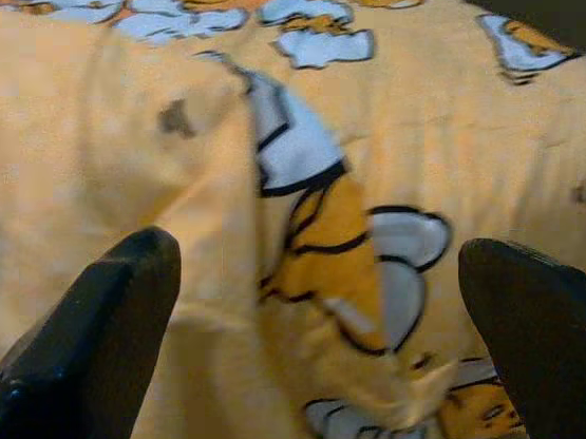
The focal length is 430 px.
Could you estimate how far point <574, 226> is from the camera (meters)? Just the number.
0.406
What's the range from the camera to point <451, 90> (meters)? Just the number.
0.408
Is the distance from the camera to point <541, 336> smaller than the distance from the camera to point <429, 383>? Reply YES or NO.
YES
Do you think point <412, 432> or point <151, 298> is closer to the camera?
point <151, 298>
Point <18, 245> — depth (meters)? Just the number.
0.252
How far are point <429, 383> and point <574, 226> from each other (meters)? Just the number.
0.207
